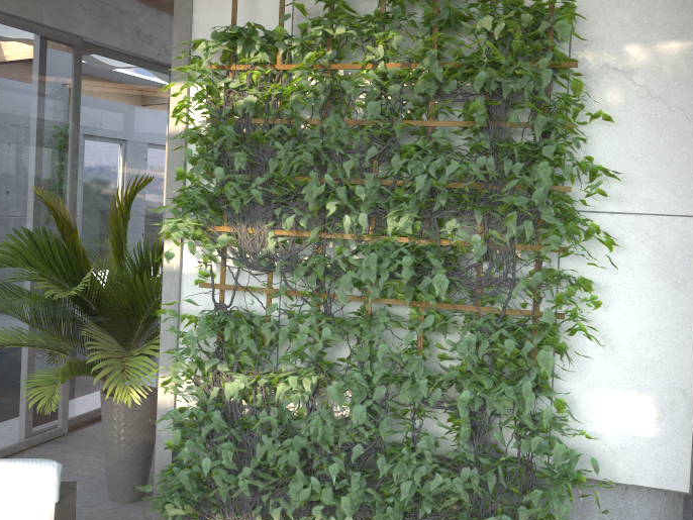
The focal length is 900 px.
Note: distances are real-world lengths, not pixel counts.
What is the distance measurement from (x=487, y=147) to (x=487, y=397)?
0.86 m

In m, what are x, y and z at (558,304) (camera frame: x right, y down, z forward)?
(0.73, 0.15, 3.13)

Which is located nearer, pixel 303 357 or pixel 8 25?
pixel 303 357

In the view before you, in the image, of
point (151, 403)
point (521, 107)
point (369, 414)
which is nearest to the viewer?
point (521, 107)

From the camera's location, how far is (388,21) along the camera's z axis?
3.16 metres

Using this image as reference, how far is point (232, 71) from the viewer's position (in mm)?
3438

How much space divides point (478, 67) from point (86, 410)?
222 centimetres

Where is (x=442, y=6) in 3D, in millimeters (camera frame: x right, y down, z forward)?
(358, -941, 3301)

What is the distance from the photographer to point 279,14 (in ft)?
11.0

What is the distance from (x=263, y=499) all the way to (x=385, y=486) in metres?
0.48

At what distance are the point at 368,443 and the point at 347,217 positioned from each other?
2.76 ft

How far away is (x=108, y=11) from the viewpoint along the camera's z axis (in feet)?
12.4

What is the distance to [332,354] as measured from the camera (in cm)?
351

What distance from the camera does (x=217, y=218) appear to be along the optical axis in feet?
11.4

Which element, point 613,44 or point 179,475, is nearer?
point 613,44

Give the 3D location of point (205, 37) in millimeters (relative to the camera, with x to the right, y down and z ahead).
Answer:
(-577, -910, 3614)

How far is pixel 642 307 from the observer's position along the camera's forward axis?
10.3 ft

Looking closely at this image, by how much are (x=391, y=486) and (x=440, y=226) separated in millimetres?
953

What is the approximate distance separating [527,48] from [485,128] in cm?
31

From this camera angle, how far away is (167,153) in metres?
3.72

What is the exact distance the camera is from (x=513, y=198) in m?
3.00

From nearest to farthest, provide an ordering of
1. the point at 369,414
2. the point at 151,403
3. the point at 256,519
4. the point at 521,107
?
the point at 521,107, the point at 369,414, the point at 256,519, the point at 151,403

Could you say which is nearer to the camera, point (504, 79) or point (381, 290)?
point (504, 79)
